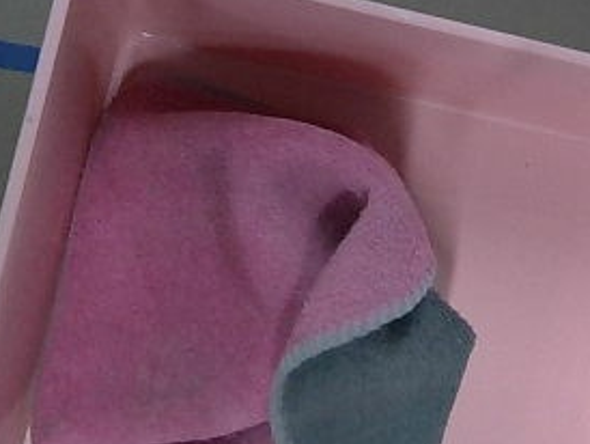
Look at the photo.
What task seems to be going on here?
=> It looks like cloths are being put into or taken out of a bin.
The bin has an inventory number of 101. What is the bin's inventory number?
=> 101
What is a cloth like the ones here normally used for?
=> Wiping and cleaning surfaces
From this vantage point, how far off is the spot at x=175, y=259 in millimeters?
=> 350 millimeters
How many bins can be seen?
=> There is one bin in view.
